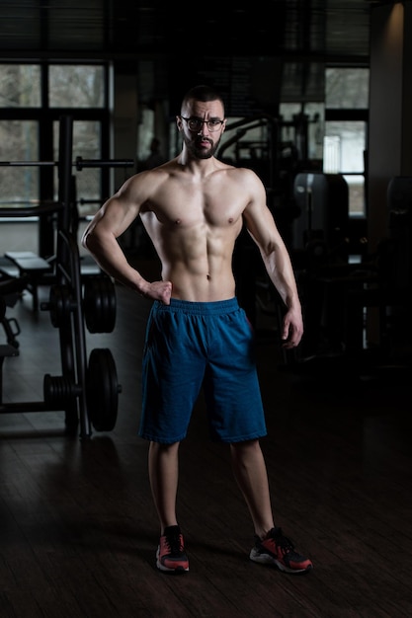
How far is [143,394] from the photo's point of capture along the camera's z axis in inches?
118

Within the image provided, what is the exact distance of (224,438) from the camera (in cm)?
294

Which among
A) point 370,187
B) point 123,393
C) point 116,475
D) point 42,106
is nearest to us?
point 116,475

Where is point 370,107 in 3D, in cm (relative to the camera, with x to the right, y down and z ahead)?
(107, -131, 686)

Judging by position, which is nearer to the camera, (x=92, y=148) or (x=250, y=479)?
(x=250, y=479)

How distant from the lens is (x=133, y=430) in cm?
471

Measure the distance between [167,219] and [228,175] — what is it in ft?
0.70

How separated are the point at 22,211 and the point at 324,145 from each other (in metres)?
8.78

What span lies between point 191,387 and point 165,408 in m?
0.09

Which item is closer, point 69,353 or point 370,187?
point 69,353

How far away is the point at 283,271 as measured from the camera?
116 inches

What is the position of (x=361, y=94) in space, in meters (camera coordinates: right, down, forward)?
(1.99, -2.75, 13.53)

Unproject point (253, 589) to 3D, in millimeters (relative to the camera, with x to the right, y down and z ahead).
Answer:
(128, 758, 2846)

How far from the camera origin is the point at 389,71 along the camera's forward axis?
21.6 ft

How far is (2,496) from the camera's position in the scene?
375cm

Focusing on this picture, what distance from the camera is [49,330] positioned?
25.7 feet

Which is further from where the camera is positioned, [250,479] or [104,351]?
[104,351]

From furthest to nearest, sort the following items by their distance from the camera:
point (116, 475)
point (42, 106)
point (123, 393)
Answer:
point (42, 106) > point (123, 393) > point (116, 475)

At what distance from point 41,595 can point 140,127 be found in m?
9.37

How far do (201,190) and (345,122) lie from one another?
11159 mm

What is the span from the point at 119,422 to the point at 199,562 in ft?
6.10

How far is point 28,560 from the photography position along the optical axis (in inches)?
122

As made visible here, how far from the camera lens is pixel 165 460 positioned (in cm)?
296
